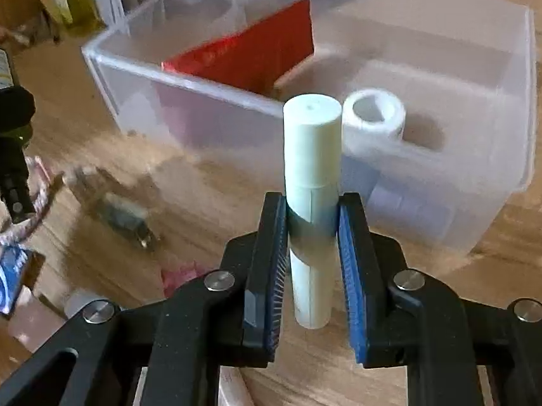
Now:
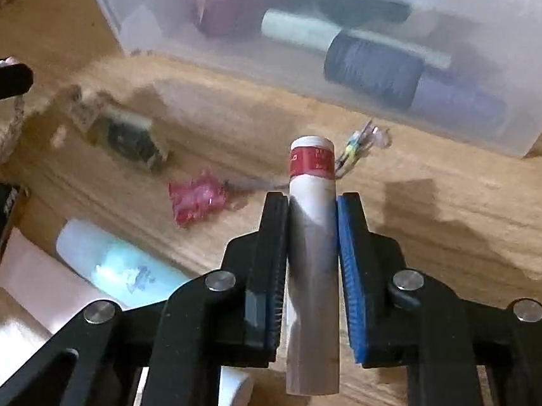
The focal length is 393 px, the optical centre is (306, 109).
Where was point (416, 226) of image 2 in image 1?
hidden
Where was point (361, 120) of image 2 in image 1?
hidden
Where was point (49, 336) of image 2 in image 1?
hidden
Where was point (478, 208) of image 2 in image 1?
hidden
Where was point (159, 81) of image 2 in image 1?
[153, 166]
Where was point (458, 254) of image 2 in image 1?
hidden
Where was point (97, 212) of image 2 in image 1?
[100, 281]
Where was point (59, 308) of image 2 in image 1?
hidden
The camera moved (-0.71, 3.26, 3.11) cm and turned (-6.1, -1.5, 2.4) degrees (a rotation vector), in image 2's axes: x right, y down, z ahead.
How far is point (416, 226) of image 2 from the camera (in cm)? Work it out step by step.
In image 1: hidden, so can't triangulate
Estimated depth: about 15.0 cm
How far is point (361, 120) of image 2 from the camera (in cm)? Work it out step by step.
In image 1: hidden, so can't triangulate
Estimated depth: about 19.0 cm
